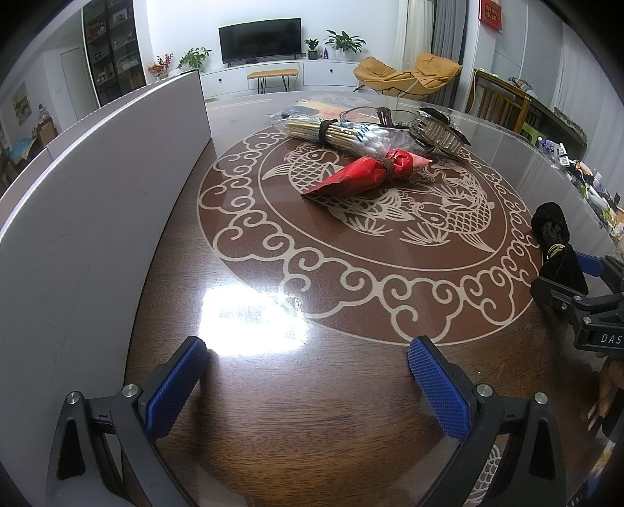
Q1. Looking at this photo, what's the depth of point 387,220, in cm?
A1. 17 cm

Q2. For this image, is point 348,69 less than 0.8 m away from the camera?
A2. no

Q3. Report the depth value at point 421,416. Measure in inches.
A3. 4 in

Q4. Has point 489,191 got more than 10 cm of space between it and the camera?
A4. yes

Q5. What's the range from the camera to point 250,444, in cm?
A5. 9 cm

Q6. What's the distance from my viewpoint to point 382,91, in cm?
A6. 143 cm

